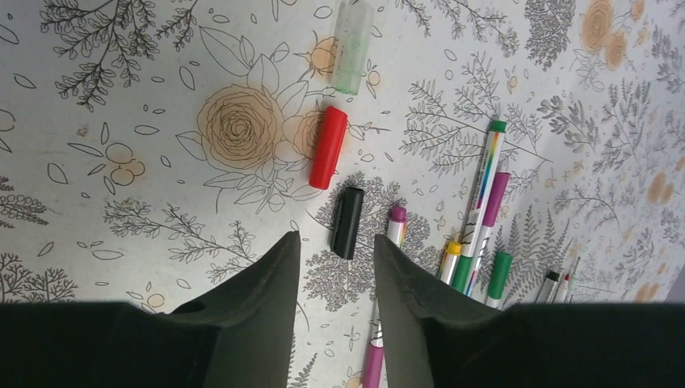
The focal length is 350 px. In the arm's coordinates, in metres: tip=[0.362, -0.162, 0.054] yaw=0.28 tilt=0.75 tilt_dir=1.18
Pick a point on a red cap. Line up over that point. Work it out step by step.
Red cap: pixel (327, 162)
Going straight down, the gripper lands at: (296, 209)
Gap right in the picture ≈ 0.013 m
Gap up in the picture ≈ 0.027 m
Picture right, in the arm's axes = (cos(yaw), sin(yaw)) = (cos(0.28), sin(0.28)) = (0.961, 0.276)
Picture up, in the arm's axes = (-sin(yaw), cos(yaw)) = (-0.276, 0.961)
Move = gap right × picture right + gap up × picture up = 0.013 × (0.961, 0.276) + 0.027 × (-0.276, 0.961) = (0.005, 0.030) m
New position = tip + move = (0.362, -0.162) + (0.005, 0.030) = (0.367, -0.132) m
Length of the move = √(0.005² + 0.030²) = 0.030 m
Lined up already (within 0.02 m)? 0.030 ≥ 0.02, so no
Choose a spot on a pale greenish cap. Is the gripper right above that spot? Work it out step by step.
Pale greenish cap: pixel (351, 48)
Going straight down, the gripper lands at: (296, 209)
Gap right in the picture ≈ 0.030 m
Gap up in the picture ≈ 0.082 m
Picture right, in the arm's axes = (cos(yaw), sin(yaw)) = (cos(0.28), sin(0.28)) = (0.961, 0.276)
Picture up, in the arm's axes = (-sin(yaw), cos(yaw)) = (-0.276, 0.961)
Move = gap right × picture right + gap up × picture up = 0.030 × (0.961, 0.276) + 0.082 × (-0.276, 0.961) = (0.006, 0.087) m
New position = tip + move = (0.362, -0.162) + (0.006, 0.087) = (0.368, -0.075) m
Length of the move = √(0.006² + 0.087²) = 0.087 m
Lined up (within 0.02 m)? 0.087 ≥ 0.02, so no
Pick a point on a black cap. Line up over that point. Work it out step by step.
Black cap: pixel (347, 222)
Going straight down, the gripper lands at: (296, 209)
Gap right in the picture ≈ 0.026 m
Gap up in the picture ≈ -0.010 m
Picture right, in the arm's axes = (cos(yaw), sin(yaw)) = (cos(0.28), sin(0.28)) = (0.961, 0.276)
Picture up, in the arm's axes = (-sin(yaw), cos(yaw)) = (-0.276, 0.961)
Move = gap right × picture right + gap up × picture up = 0.026 × (0.961, 0.276) + (-0.010) × (-0.276, 0.961) = (0.028, -0.002) m
New position = tip + move = (0.362, -0.162) + (0.028, -0.002) = (0.390, -0.164) m
Length of the move = √(0.028² + (-0.002)²) = 0.028 m
Lined up already (within 0.02 m)? 0.028 ≥ 0.02, so no
